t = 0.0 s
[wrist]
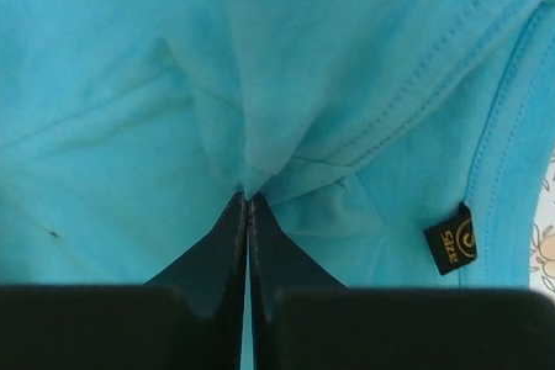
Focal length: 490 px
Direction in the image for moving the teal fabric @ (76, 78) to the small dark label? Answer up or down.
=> down
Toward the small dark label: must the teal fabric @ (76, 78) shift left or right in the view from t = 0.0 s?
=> right
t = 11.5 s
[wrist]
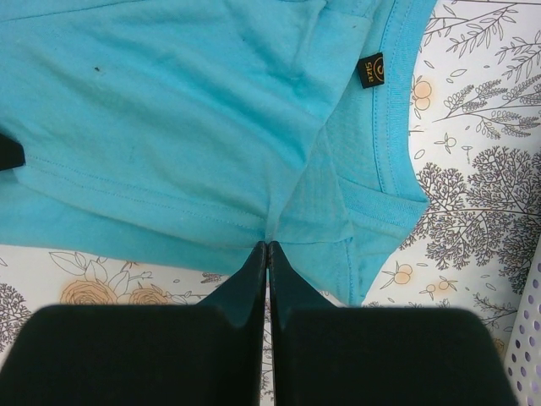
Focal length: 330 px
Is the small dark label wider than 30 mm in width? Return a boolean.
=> false
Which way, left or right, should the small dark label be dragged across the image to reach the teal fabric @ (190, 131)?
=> left
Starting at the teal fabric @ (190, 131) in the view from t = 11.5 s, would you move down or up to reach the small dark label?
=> up
